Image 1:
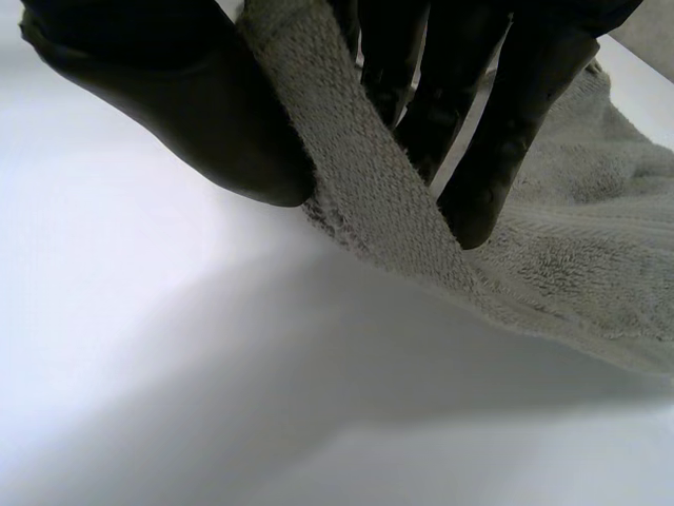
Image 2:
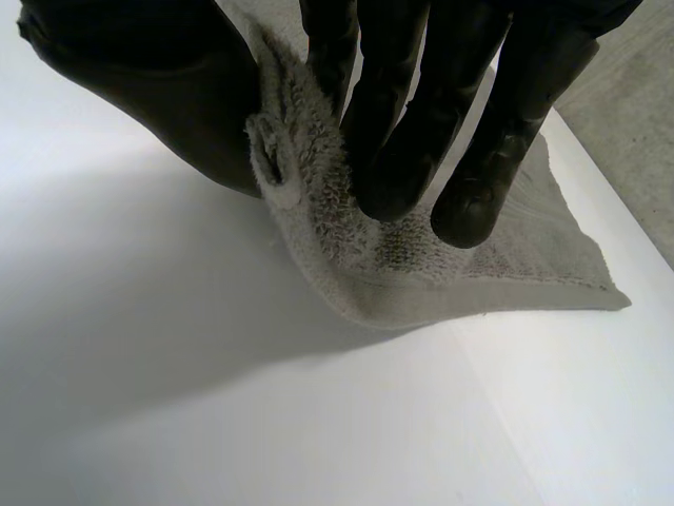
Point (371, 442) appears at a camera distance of 14.7 centimetres.
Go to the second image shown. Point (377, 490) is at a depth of 13.9 centimetres.
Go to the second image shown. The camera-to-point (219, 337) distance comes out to 13.9 centimetres.
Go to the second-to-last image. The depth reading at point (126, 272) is 20.0 centimetres.
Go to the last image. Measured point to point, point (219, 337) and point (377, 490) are 7.4 centimetres apart.
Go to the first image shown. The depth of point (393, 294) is 21.9 centimetres.
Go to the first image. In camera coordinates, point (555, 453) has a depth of 19.4 centimetres.
